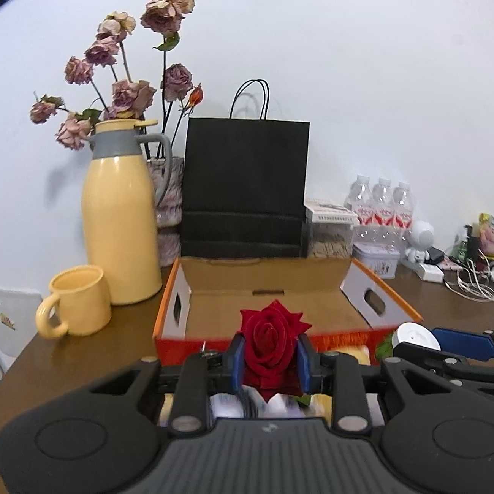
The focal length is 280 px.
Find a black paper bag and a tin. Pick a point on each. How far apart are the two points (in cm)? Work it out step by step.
Black paper bag: pixel (245, 189), depth ≈ 56.0 cm
Tin: pixel (377, 258), depth ≈ 61.4 cm
Offset across the image ≈ 32.5 cm
Depth offset = 61.4 - 56.0 = 5.4 cm
Straight-line distance = √(offset across the image² + depth offset²) = √(32.5² + 5.4²) = 32.9 cm
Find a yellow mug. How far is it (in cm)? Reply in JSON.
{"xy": [78, 306], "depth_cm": 33.9}
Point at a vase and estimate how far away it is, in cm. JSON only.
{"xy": [170, 206], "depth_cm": 55.5}
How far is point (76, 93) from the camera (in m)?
0.494
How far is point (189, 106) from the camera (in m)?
0.383
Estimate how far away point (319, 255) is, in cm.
61.9
